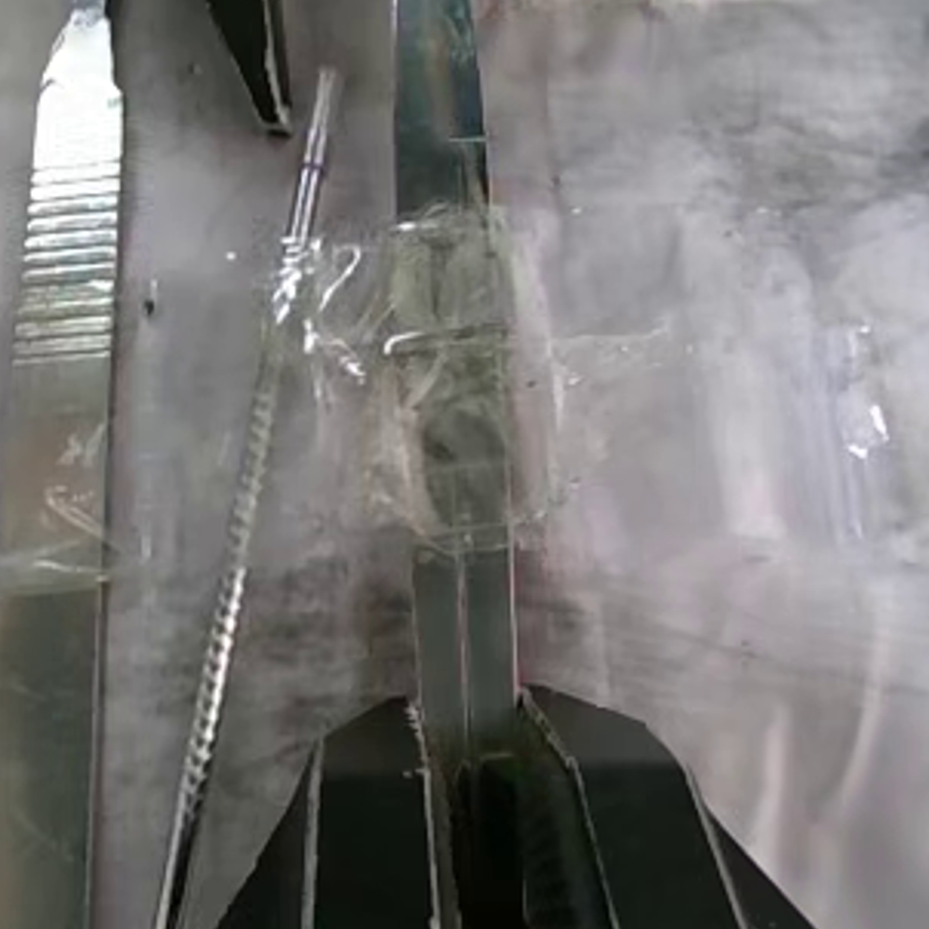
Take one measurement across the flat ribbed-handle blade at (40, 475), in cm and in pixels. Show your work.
True span: about 1.1 cm
Opposite edges: (2, 473), (107, 479)
Apparent span = sqrt((107 - 2)^2 + (479 - 473)^2) = 105 px
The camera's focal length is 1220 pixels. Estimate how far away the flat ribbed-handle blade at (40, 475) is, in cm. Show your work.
Depth = focal length * true span / apparent span = 1220 * 1.1 / 105 = 12.8 cm
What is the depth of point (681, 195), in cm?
12.3
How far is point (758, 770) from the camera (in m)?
0.114
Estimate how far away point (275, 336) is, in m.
0.124
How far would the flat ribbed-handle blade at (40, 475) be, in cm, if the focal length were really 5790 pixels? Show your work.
Depth = focal length * true span / apparent span = 5790 * 1.1 / 105 = 60.7 cm
